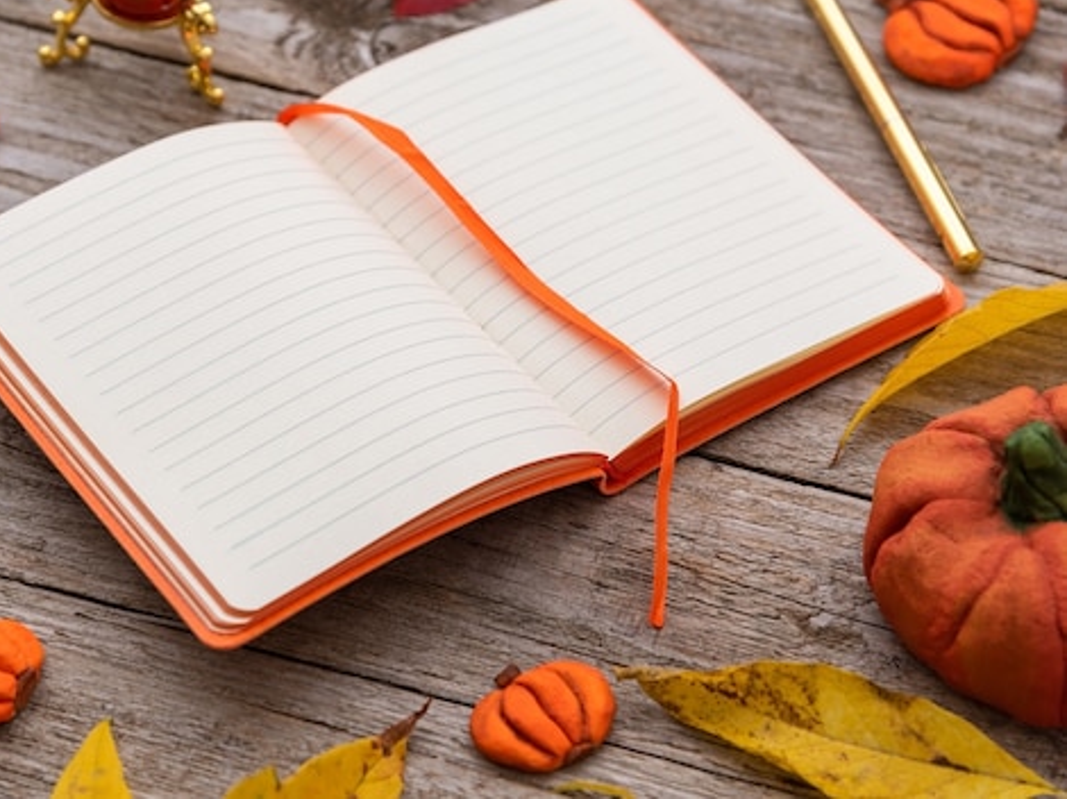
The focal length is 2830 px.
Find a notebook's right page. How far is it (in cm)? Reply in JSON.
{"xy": [627, 209], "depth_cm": 72.7}
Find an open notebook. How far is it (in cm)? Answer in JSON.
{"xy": [402, 323], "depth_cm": 68.9}
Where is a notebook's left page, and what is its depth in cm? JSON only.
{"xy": [241, 359], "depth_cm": 68.2}
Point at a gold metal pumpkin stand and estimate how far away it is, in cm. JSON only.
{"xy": [182, 19], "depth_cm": 77.3}
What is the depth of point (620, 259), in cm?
71.6
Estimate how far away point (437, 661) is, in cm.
67.1
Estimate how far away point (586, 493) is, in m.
0.70
